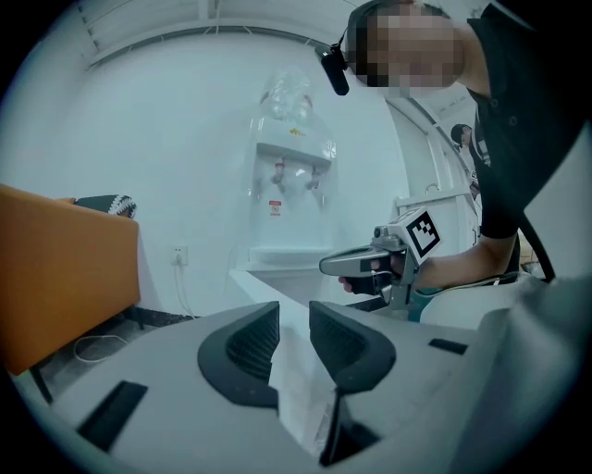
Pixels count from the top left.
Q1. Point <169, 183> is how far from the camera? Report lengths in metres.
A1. 0.509 metres

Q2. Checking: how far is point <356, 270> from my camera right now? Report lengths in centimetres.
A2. 18.6 centimetres

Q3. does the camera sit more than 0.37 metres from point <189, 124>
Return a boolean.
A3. true

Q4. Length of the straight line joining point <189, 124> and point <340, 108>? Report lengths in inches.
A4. 40.2 inches

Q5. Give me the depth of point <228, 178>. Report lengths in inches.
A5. 23.4 inches

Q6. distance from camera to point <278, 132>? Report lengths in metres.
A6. 0.357 metres

